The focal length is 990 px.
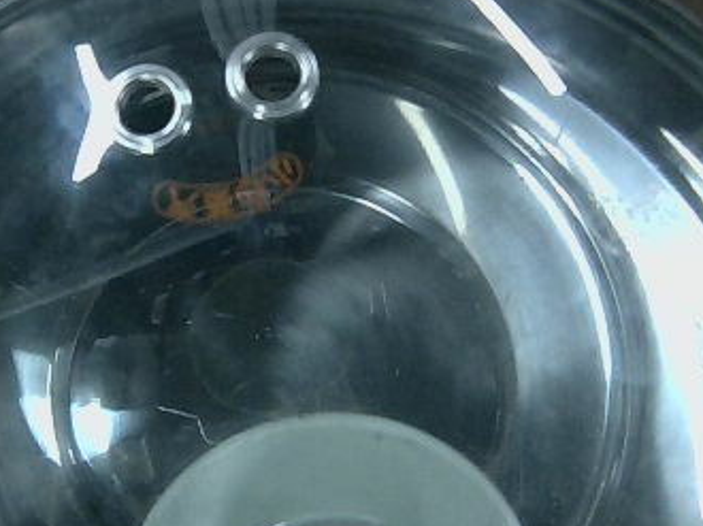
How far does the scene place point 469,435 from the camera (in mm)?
284

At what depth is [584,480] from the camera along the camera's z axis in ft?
0.863

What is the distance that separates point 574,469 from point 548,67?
0.377 ft

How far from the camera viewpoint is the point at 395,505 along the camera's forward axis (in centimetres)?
15.4

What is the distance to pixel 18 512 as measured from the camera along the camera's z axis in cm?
25.6

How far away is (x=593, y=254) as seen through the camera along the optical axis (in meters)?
0.243

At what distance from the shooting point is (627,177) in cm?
21.7

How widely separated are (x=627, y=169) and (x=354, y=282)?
0.277 feet

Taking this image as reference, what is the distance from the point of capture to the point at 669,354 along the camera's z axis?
236 millimetres

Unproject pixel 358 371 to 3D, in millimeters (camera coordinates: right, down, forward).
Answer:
(2, 31, 280)

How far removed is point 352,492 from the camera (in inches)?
6.05

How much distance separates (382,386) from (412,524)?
0.129m

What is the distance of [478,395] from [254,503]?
0.138 meters

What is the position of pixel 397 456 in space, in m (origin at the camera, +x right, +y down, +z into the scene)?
(0.007, 0.031, 0.159)

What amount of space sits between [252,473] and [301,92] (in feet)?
0.299

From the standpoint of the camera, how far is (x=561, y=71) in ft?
0.658

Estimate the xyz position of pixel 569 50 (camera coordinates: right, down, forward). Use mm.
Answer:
(42, -41, 196)
